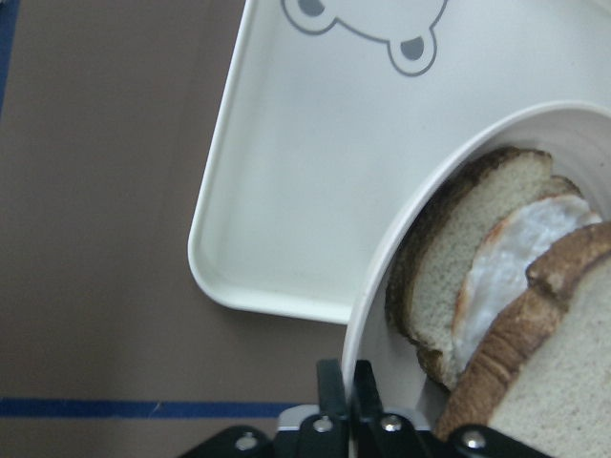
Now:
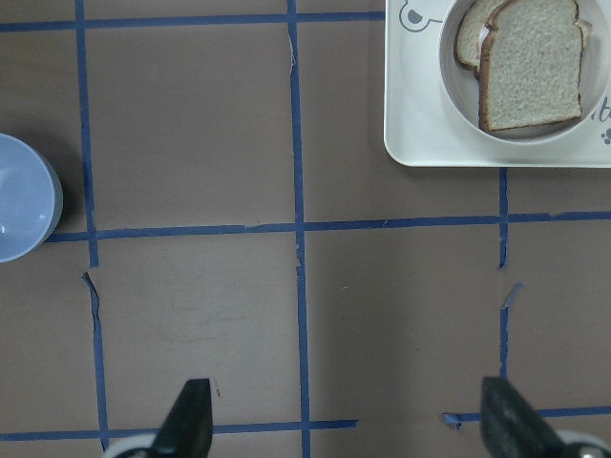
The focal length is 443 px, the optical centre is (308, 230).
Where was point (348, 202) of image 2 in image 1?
[82, 356]
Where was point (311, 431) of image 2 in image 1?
out of view
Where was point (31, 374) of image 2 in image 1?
out of view
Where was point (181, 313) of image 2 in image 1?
out of view
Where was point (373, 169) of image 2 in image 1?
[156, 292]
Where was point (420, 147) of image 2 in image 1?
[262, 265]
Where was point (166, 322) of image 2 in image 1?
out of view
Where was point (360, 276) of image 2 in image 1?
out of view
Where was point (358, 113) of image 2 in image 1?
[147, 167]
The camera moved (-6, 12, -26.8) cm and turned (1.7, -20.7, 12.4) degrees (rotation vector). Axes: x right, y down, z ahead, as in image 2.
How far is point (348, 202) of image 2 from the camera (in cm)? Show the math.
Match in image 1: (82, 356)
Lens distortion: small
With the camera's turn undone = (82, 356) rotated by (-1.7, 20.7, -12.4) degrees = (286, 383)
Parallax in y = 383 - 202 = 181 px
Pixels from centre = 383 - 230 = 153 px
Depth = (focal length * move down - pixels from centre * move ahead) / parallax = (443 * 12 - 153 * (-26.8)) / 181 = (5316 - (-4100.4)) / 181 = 9416.4 / 181 = 52.0 cm
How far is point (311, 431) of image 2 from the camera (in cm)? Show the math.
Match in image 1: out of view, so can't triangulate
Estimated depth: about 53.4 cm
